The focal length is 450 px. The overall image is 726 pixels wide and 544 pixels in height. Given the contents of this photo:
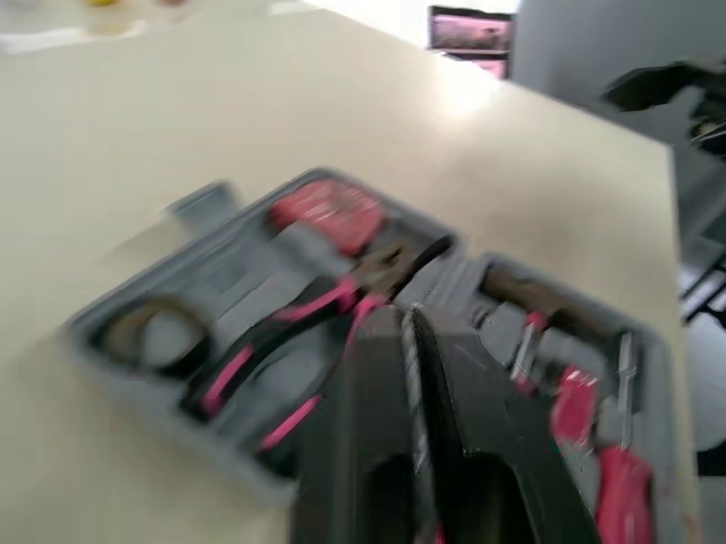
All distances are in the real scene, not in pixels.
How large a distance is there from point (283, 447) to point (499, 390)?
0.118m

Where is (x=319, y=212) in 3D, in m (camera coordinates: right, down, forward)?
(-0.030, -0.036, 0.269)

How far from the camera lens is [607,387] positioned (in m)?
0.235

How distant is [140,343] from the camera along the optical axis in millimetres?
178

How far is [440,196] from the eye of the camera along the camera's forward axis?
35.9cm

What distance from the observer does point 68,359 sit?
17.9 cm

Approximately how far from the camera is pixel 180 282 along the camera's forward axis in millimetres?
211

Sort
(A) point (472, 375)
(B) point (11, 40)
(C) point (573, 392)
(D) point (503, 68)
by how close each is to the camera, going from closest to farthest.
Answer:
1. (A) point (472, 375)
2. (C) point (573, 392)
3. (B) point (11, 40)
4. (D) point (503, 68)

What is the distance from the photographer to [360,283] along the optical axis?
23.5 centimetres

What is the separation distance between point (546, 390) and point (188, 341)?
0.166m

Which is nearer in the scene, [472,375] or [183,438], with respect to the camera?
[472,375]

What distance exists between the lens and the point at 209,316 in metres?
0.201

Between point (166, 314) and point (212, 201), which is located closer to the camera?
point (166, 314)

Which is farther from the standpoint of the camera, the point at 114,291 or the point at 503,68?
the point at 503,68

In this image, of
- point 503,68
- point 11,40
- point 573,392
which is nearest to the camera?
point 573,392

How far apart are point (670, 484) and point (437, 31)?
849mm

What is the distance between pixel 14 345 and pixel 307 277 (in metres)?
0.128

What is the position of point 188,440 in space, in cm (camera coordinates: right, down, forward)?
(-6.6, 6.2, 16.4)

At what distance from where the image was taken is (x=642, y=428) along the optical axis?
0.215m

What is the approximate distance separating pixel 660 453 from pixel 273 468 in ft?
0.575

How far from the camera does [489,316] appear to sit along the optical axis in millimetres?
249

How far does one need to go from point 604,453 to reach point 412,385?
0.173 metres

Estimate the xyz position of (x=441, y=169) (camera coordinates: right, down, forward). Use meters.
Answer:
(0.064, -0.090, 0.394)
